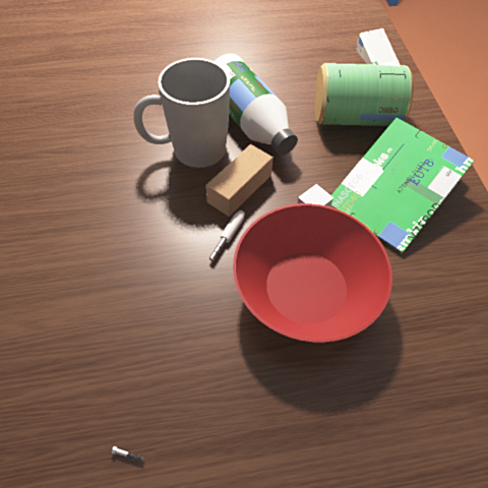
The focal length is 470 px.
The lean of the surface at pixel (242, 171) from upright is 90 deg.
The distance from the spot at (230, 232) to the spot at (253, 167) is 8 cm.
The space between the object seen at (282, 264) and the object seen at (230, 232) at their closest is 4 cm.
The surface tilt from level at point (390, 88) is 37 deg.
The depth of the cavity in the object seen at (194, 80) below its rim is 10 cm.
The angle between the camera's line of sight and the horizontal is 57 deg.
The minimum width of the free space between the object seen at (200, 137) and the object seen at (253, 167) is 3 cm.
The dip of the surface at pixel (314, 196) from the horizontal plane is 0 deg.
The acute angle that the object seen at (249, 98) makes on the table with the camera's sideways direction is 59 deg.
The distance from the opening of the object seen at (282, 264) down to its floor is 4 cm.
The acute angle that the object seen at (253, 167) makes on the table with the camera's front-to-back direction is 37 deg.
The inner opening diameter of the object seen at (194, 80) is 7 cm.
